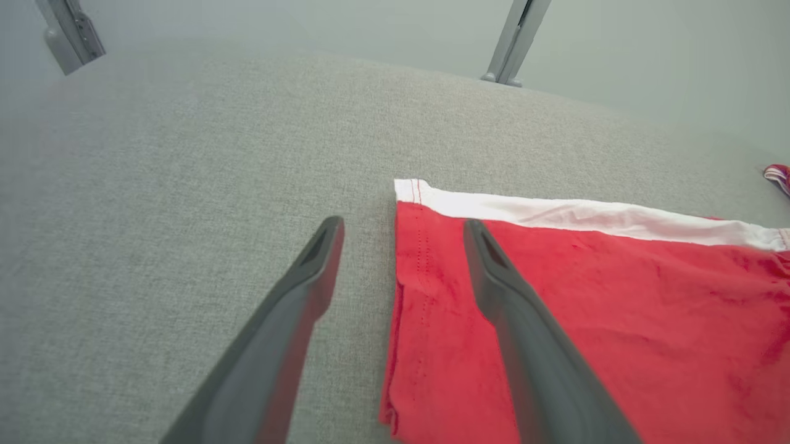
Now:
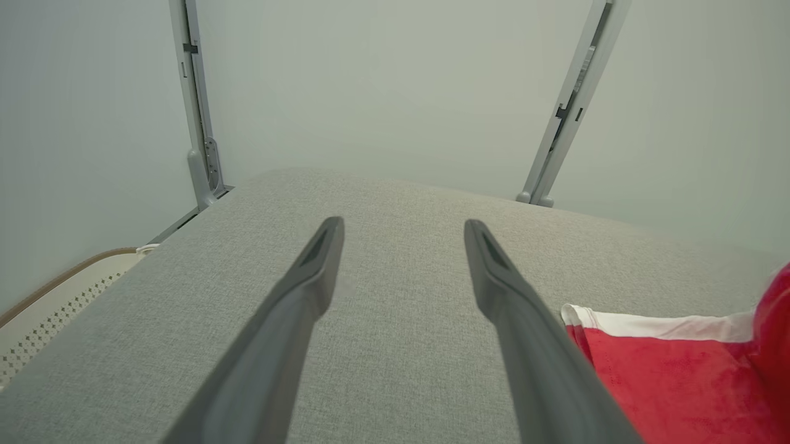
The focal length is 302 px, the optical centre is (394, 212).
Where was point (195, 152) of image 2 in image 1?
[54, 31]
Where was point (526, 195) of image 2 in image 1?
[490, 76]
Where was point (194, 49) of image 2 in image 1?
out of view
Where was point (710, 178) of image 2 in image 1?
[695, 56]
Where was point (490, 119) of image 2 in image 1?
out of view
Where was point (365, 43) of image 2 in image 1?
out of view
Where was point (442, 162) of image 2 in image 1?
[389, 35]
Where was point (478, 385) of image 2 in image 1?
[376, 332]
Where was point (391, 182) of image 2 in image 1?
[301, 51]
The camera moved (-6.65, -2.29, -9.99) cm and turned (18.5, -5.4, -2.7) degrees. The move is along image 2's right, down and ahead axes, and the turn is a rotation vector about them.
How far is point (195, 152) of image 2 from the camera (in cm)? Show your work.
Match in image 1: (54, 31)
Lens distortion: too large to triangulate
Estimated depth ≈ 79.3 cm
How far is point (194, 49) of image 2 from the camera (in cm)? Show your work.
Match in image 1: out of view, so can't triangulate
Estimated depth ≈ 78.6 cm
